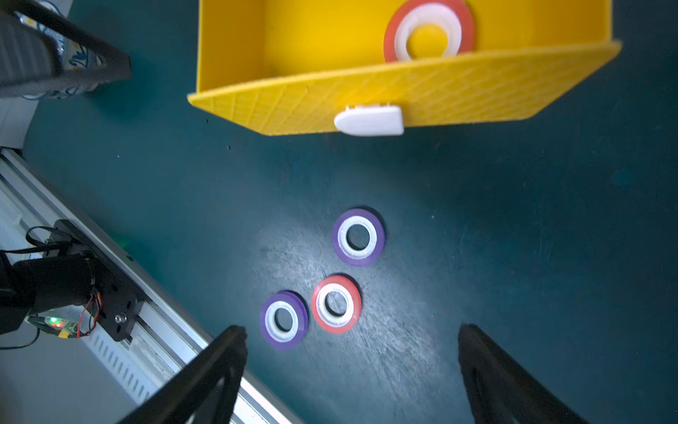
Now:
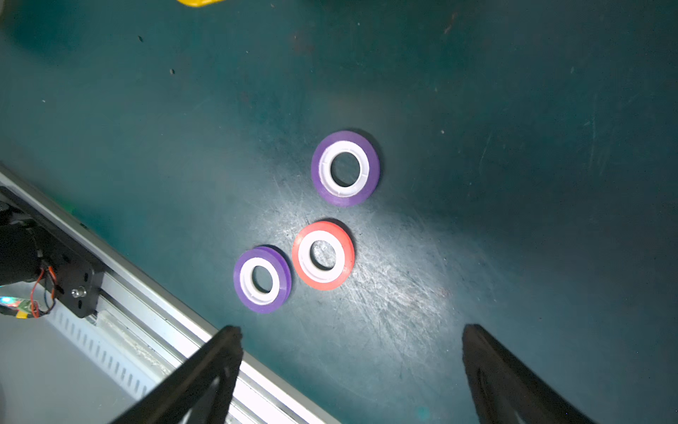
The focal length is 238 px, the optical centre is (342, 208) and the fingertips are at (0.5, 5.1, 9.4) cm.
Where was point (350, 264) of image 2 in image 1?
[357, 313]
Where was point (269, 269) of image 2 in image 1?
[291, 311]
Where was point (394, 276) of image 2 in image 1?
[392, 325]
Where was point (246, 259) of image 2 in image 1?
[271, 301]
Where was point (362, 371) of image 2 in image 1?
[362, 408]
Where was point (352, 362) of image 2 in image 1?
[354, 399]
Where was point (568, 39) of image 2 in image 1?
[520, 163]
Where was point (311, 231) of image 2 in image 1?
[327, 283]
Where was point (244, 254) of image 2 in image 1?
[270, 297]
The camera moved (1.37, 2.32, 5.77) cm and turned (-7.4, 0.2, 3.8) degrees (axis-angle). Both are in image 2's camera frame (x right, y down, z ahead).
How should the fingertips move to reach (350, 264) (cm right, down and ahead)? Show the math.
In image 1: (357, 313)
Lens distortion: small, but non-square pixels can throw off triangulation
Depth by eye ≈ 19.0 cm
Right of the camera ≈ 0.7 cm
Down from the camera ≈ 4.2 cm
From the fingertips = (right, down, depth) − fingertips = (0.7, 4.2, 19.0) − (0.5, 5.1, 9.4) = (0.2, -0.9, 9.6) cm
Between the fingers? no
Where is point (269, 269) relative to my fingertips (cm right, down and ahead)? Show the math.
In image 1: (291, 311)
Lens distortion: small
Without the rotation = (291, 311) rotated by (7.4, -0.2, -3.8) degrees = (298, 279)
Disparity in x = 298 − 269 = 29 px
Pixels from centre = 298 − 342 = -44 px
Depth = (focal length × move right − pixels from centre × move ahead) ÷ disparity = (238 × 1.37 − (-44) × 5.77) ÷ 29 = (326.06 − (-253.88)) ÷ 29 = 579.94 ÷ 29 = 20.0 cm
Right of the camera ≈ -6.1 cm
Down from the camera ≈ 4.7 cm
From the fingertips = (right, down, depth) − fingertips = (-6.1, 4.7, 20.0) − (0.5, 5.1, 9.4) = (-6.6, -0.4, 10.6) cm
Between the fingers? no
